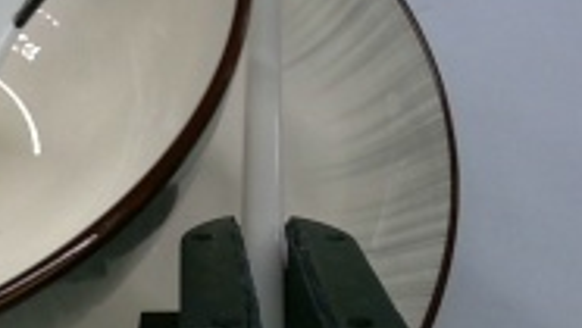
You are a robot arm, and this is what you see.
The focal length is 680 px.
The z-distance from the camera to point (358, 160) is 14.8 cm.
A string stretched from point (333, 217) to point (439, 185) would measure 2.3 cm.
Point (342, 276) is at a depth of 8.6 cm.
The camera depth at point (439, 185) is 13.7 cm.
